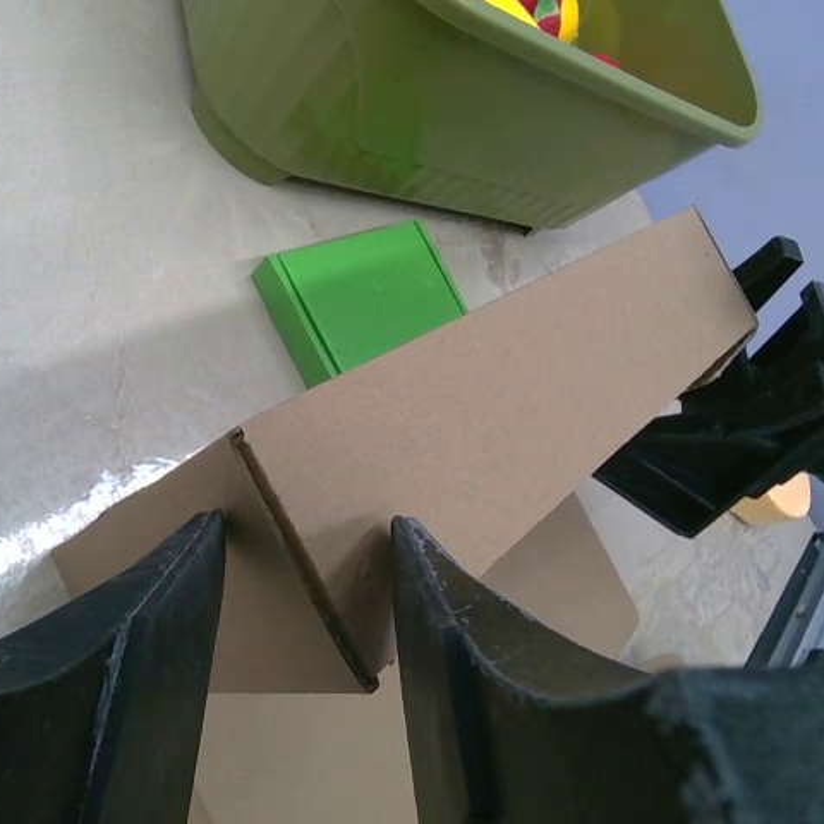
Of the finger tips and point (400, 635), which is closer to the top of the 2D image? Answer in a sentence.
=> The finger tips are nearer the top of the 2D image than point (400, 635).
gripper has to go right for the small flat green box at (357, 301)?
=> Yes.
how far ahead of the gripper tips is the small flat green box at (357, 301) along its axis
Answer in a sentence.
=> The forward distance from the fingertips along the gripper's axis to the small flat green box at (357, 301) is 0.225 metres.
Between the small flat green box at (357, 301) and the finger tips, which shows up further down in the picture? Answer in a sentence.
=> The finger tips are further down in the picture.
